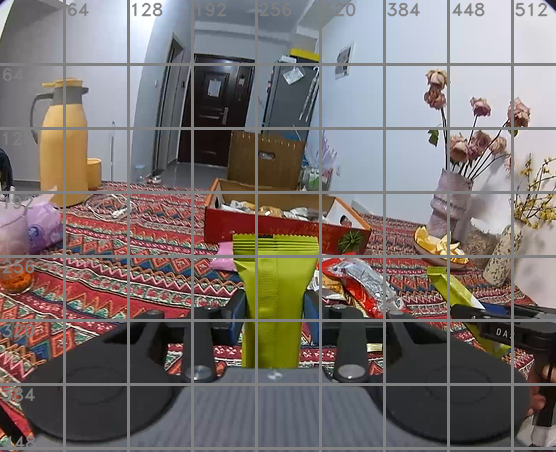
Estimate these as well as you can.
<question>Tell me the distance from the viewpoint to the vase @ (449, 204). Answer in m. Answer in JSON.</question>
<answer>{"value_m": 0.72}</answer>
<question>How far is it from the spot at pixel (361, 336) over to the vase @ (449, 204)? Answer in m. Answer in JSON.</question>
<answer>{"value_m": 0.84}</answer>
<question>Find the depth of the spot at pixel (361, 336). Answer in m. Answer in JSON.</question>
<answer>{"value_m": 0.08}</answer>
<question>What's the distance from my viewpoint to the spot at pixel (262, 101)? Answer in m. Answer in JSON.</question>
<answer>{"value_m": 4.48}</answer>
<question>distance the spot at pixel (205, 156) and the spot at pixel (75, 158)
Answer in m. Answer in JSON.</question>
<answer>{"value_m": 4.49}</answer>
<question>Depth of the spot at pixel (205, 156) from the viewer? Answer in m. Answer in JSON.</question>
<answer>{"value_m": 4.71}</answer>
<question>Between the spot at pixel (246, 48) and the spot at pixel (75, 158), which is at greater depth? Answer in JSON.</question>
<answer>{"value": "spot at pixel (246, 48)"}</answer>
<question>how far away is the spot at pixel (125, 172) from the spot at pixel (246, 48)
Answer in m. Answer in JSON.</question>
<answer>{"value_m": 3.23}</answer>
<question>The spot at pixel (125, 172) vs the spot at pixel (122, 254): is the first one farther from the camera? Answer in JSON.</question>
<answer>{"value": true}</answer>
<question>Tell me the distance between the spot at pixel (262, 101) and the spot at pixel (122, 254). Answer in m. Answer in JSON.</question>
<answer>{"value_m": 4.75}</answer>
